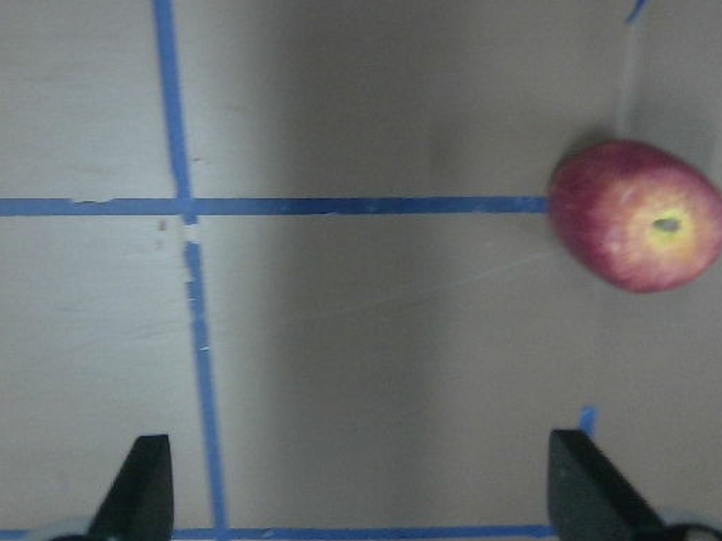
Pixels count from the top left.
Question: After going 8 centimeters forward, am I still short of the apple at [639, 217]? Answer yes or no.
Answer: yes

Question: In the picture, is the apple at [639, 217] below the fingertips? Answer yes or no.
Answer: no

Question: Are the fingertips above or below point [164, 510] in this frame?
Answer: above

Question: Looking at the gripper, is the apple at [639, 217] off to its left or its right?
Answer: right

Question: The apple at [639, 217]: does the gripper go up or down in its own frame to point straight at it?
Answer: up

